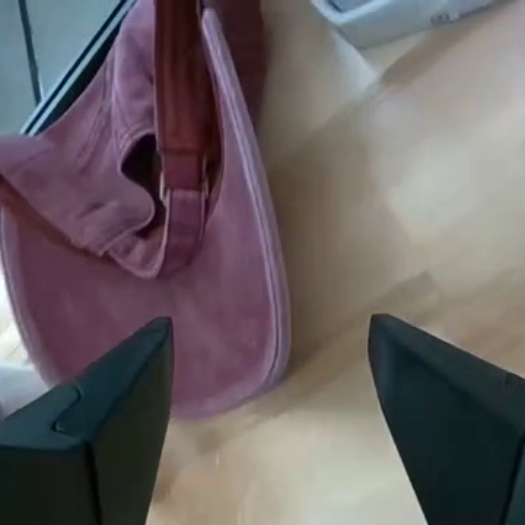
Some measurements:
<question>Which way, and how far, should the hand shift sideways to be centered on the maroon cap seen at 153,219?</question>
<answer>Left 2.0 in.</answer>
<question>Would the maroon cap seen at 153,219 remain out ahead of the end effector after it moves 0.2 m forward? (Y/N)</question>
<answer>N.</answer>
